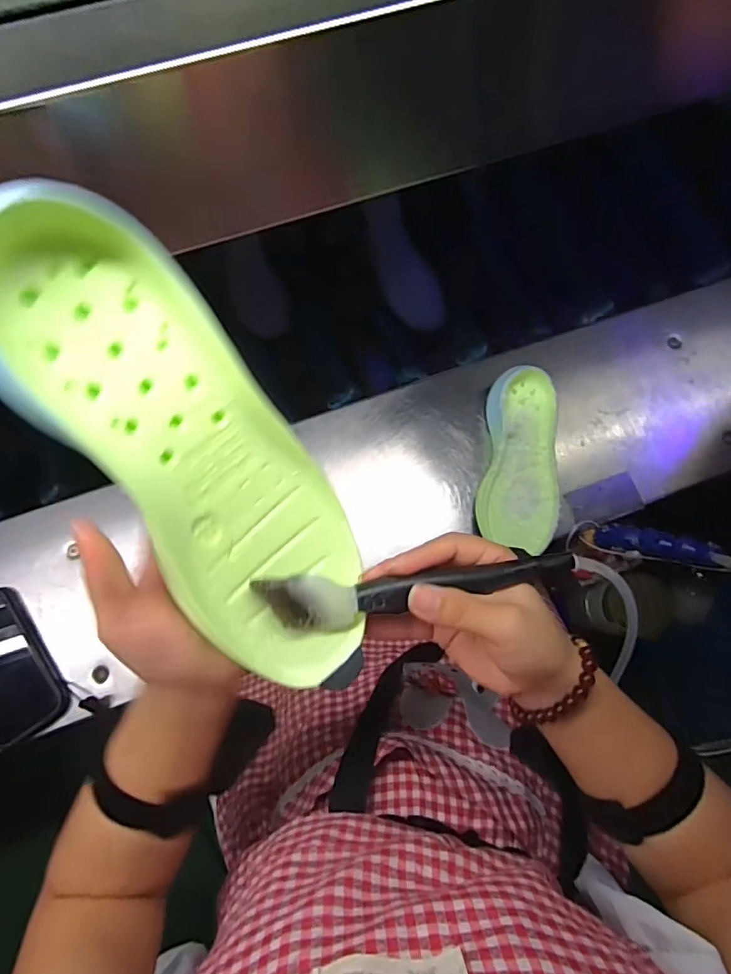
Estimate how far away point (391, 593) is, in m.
0.246
